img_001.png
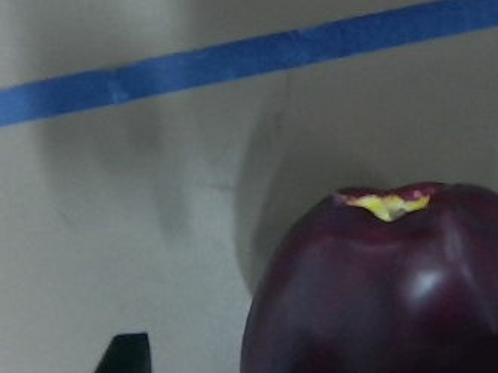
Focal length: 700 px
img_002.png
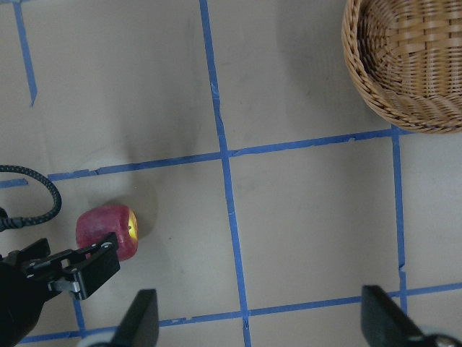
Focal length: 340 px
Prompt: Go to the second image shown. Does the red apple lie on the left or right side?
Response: left

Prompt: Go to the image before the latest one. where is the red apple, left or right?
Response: right

